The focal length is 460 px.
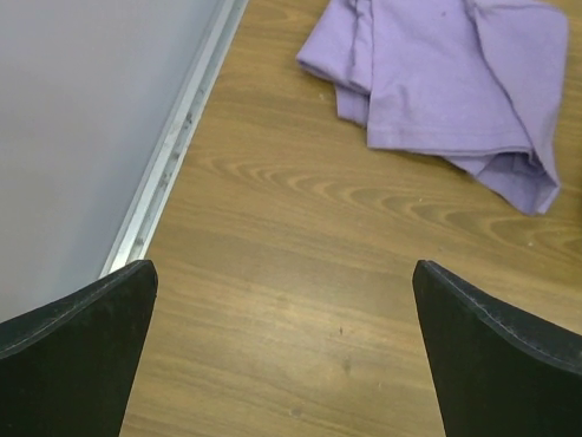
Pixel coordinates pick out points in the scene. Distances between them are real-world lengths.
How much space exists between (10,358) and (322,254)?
0.952ft

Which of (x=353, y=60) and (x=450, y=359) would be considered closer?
(x=450, y=359)

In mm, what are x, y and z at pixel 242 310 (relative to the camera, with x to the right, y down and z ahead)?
(-36, 68, 348)

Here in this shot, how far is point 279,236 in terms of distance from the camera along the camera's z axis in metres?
0.365

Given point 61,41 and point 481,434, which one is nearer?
point 481,434

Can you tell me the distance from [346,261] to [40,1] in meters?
0.261

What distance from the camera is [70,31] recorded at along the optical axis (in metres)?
0.296

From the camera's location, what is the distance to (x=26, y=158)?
28.8 cm

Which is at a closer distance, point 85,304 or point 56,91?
point 85,304

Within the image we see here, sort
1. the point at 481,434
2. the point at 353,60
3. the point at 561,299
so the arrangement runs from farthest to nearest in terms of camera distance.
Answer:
the point at 353,60
the point at 561,299
the point at 481,434

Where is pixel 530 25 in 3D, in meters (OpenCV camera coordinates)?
(0.199, -0.160, 0.373)

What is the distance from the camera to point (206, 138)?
396 mm

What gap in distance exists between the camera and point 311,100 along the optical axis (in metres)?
0.403

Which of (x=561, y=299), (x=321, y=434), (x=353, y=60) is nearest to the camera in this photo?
(x=321, y=434)

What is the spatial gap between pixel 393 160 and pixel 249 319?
0.173 m

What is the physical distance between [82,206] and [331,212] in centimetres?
19.3

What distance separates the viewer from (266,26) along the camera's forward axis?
431 mm

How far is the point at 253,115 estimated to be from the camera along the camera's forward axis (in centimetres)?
40.1

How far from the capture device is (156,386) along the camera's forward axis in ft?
1.093

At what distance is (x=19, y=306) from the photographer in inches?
12.49

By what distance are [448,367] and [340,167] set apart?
277 mm

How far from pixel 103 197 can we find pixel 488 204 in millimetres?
312

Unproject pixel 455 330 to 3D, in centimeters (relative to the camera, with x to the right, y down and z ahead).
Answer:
(4.0, 2.7, 11.1)
